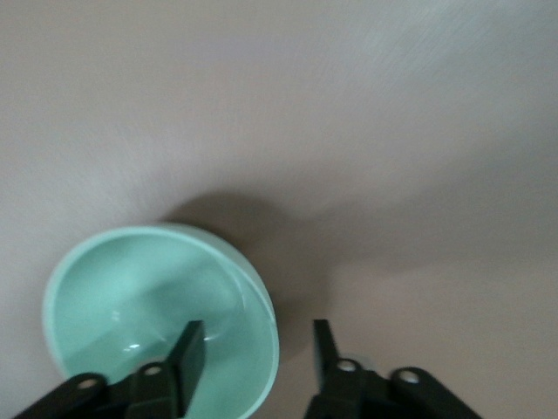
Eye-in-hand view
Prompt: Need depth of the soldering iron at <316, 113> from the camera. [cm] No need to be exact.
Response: No soldering iron in view, so I can't say.

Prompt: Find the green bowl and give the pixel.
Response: <131, 305>

